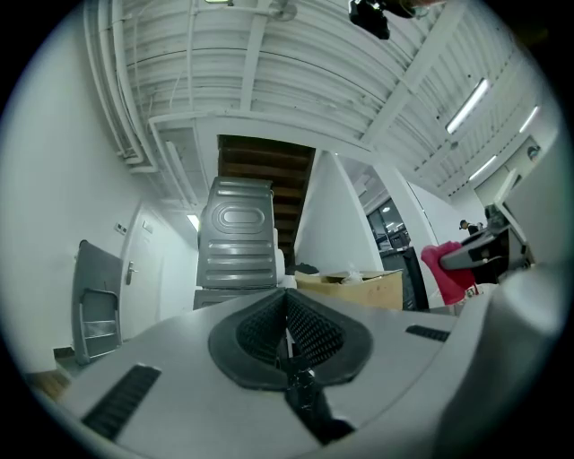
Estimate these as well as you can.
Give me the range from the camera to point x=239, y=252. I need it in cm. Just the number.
78.9
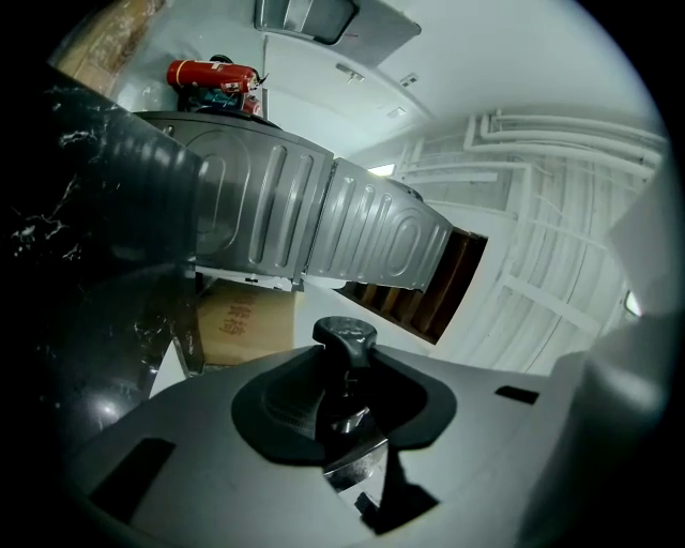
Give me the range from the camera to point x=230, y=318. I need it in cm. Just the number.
53.1
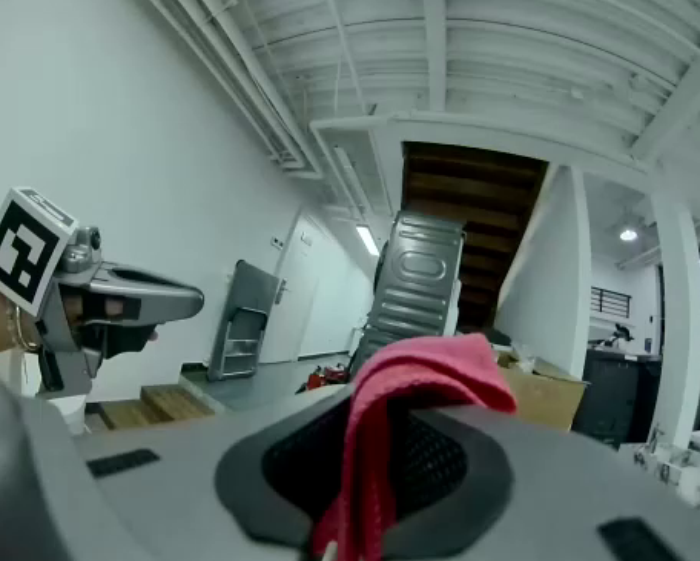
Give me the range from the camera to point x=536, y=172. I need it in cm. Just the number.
148.9
